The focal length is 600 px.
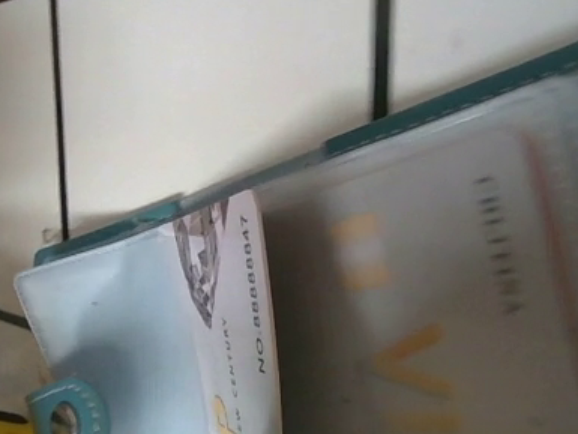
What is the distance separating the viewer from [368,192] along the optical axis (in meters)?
0.102

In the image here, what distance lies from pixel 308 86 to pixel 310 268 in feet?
0.112

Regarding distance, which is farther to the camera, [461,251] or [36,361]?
[36,361]

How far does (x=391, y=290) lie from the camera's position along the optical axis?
10.1cm

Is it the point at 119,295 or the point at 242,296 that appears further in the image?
the point at 119,295

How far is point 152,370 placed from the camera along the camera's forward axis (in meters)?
0.135

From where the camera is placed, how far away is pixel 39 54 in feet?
0.552

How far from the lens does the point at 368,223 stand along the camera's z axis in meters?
0.102

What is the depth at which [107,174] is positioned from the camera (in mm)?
153

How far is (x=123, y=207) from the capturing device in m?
0.151

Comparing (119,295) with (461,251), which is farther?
(119,295)

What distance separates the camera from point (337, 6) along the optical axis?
109 millimetres

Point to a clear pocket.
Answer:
(508, 350)

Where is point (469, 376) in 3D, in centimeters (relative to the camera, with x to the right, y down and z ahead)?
(2.9, 2.6, 9.4)

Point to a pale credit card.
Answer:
[234, 320]

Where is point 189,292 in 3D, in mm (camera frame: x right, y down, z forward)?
(-21, 16, 123)

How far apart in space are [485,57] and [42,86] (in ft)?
0.411

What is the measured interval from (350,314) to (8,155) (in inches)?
5.14

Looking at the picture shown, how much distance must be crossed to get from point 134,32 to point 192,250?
59 millimetres
